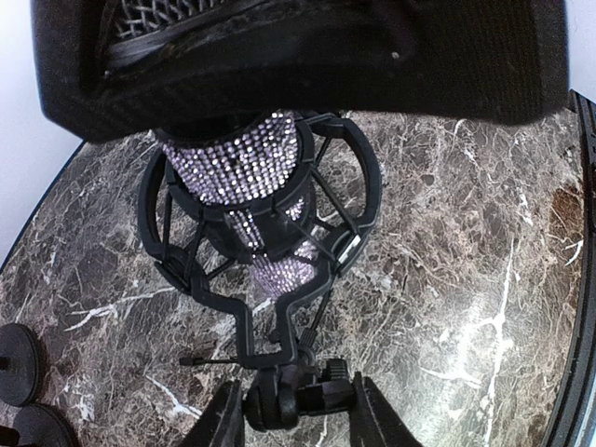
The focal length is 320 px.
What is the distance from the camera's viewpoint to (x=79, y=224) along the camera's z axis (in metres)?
0.349

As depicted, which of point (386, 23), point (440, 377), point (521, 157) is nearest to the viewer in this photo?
point (386, 23)

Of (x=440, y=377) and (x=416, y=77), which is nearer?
(x=416, y=77)

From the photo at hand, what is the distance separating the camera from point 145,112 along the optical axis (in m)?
0.046

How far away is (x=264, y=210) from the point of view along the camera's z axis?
0.098 metres

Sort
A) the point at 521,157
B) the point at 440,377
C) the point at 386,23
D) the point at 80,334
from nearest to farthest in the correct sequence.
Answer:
1. the point at 386,23
2. the point at 440,377
3. the point at 80,334
4. the point at 521,157

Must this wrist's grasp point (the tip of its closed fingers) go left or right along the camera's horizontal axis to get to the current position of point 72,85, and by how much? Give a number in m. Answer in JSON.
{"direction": "left", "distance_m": 0.038}

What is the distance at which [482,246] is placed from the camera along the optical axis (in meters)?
0.305

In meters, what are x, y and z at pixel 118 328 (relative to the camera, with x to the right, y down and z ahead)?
(-0.182, 0.110, 0.295)

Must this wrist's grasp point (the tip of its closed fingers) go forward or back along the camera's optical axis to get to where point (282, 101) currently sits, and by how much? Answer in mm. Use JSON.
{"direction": "back", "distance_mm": 52}

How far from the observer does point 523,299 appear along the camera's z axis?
27.7cm

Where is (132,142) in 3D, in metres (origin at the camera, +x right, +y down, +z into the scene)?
(-0.218, -0.114, 0.396)

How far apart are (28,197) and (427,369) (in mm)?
561

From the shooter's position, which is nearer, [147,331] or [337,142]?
[147,331]

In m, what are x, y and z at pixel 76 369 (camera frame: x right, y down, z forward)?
(-0.238, 0.161, 0.276)

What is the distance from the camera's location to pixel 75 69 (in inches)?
1.48

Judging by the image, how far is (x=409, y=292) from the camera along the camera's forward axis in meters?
0.293

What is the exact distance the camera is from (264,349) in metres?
0.281

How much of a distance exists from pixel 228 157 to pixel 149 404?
0.967 ft

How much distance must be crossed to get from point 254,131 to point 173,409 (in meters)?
0.291

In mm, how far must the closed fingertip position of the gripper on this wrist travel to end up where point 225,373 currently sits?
210

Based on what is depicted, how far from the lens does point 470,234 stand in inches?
12.31

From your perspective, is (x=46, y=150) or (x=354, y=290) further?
(x=46, y=150)

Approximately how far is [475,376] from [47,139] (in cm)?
61.5

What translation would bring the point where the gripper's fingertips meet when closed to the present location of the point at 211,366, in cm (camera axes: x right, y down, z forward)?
(-7.6, 8.0, 18.5)

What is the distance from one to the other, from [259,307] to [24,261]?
340 millimetres

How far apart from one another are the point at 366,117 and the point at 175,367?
0.362 metres
